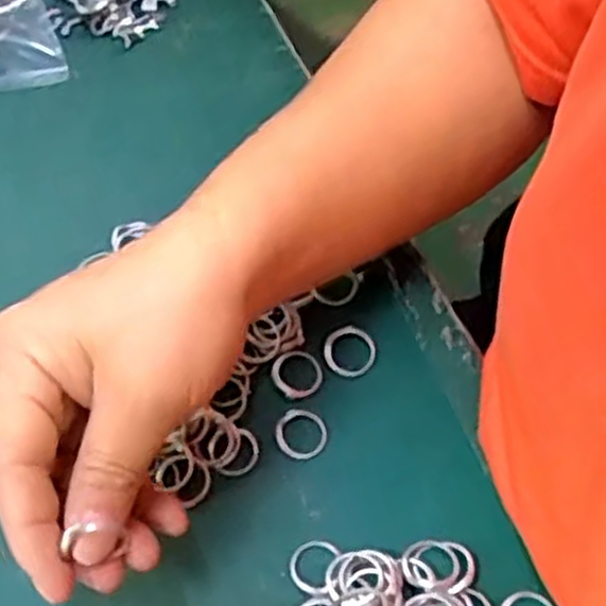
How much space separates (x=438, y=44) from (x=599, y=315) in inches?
5.01

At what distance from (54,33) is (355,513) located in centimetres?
30.5

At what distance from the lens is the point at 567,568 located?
254 mm

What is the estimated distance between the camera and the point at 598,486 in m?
0.24

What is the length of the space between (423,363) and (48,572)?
18.3 cm

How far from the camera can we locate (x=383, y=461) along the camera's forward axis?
0.34 m

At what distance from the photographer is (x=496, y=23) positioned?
323mm

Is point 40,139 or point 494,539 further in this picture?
point 40,139

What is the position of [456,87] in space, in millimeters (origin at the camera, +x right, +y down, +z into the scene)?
(56, -78, 314)

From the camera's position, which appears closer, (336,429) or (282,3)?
(336,429)

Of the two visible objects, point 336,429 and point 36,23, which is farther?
point 36,23

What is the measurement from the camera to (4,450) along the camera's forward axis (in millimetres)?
237

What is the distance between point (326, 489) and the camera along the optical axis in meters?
0.33

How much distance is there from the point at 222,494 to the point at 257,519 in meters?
0.02

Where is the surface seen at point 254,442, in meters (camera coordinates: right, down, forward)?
(-0.020, 0.057, 0.339)

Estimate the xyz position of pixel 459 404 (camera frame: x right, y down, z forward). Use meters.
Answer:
(0.065, 0.043, 0.349)

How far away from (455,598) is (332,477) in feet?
0.22

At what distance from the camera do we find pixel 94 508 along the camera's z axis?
0.806 feet

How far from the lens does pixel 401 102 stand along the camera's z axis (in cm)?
30.5

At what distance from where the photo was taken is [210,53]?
1.509ft

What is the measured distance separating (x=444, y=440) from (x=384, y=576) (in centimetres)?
6.8

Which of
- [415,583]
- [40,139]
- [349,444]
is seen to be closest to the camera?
[415,583]

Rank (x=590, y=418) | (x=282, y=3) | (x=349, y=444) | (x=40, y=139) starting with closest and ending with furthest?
(x=590, y=418), (x=349, y=444), (x=40, y=139), (x=282, y=3)
